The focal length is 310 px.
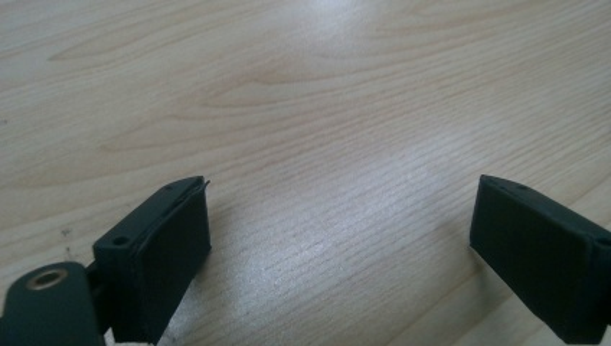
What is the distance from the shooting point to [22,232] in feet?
0.332

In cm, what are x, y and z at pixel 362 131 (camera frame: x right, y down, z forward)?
(2.1, -1.6, 11.9)

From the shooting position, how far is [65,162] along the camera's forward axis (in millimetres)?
112

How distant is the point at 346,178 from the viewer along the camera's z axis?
11.1cm

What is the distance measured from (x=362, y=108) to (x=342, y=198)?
0.039 meters

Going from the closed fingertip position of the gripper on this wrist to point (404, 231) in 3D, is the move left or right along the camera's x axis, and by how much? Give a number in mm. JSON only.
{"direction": "right", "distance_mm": 23}

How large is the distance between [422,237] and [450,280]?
0.015 metres

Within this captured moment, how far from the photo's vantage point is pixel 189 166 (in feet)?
0.368

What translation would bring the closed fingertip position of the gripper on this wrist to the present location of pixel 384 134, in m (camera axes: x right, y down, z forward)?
(0.020, -0.022, 0.005)

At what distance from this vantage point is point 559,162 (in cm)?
11.5

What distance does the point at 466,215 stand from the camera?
0.347 feet

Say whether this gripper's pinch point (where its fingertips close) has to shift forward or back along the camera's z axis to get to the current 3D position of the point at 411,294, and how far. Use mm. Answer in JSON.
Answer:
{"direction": "back", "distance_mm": 19}

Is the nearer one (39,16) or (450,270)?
(450,270)

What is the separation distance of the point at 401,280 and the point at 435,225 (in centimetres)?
2.2

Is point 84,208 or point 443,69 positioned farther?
point 443,69

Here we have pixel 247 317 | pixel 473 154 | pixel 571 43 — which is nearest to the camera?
pixel 247 317

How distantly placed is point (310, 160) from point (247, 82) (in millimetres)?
44

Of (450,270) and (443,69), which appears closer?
(450,270)

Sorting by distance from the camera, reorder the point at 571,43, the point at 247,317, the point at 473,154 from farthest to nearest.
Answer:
the point at 571,43 > the point at 473,154 > the point at 247,317

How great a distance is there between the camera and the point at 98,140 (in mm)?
116

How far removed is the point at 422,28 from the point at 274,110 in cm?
8.2

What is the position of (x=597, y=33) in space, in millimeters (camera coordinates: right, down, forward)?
(134, -64, 143)

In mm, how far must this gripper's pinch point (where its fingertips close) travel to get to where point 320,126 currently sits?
27

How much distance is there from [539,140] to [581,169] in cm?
1.7

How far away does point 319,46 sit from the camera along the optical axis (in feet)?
0.453

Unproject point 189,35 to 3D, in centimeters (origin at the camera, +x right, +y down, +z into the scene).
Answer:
(-5.3, -6.2, 14.0)

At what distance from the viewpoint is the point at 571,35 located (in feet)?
0.469
